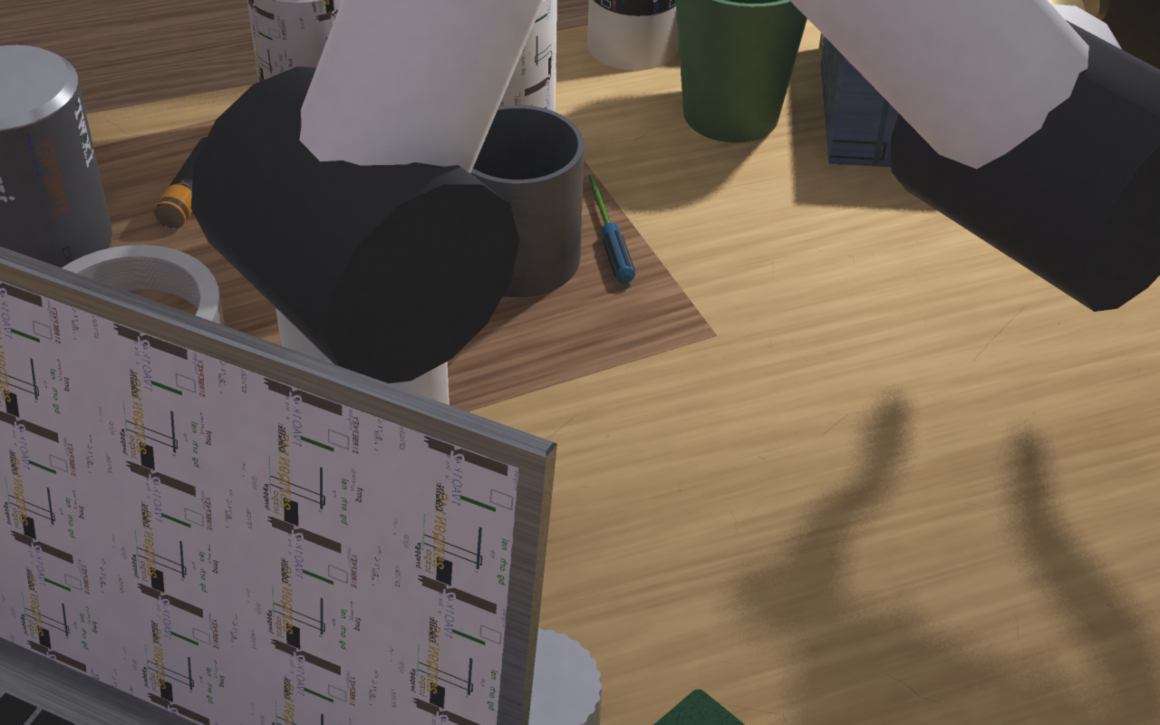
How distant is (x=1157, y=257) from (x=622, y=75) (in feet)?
1.575

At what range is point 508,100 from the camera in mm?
935

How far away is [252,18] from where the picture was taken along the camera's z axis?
0.906 meters

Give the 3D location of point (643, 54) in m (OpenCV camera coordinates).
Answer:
(0.041, -0.195, 1.038)

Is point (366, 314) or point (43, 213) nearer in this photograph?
point (366, 314)

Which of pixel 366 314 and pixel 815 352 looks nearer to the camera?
pixel 366 314

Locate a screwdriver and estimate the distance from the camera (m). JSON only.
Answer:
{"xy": [613, 242], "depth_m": 0.903}

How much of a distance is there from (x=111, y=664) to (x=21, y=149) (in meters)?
0.289

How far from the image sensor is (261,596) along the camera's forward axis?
0.601 metres

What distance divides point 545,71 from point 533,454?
472mm

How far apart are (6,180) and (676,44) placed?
0.433m

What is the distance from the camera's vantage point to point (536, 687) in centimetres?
66.5

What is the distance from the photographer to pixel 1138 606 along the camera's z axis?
0.741 m

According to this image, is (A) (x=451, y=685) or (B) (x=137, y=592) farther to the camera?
(B) (x=137, y=592)

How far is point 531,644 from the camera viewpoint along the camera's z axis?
55.9 cm

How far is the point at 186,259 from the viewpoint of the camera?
864 millimetres

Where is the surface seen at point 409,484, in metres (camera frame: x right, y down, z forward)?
(-0.056, 0.040, 0.539)

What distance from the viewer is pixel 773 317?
87.7 centimetres
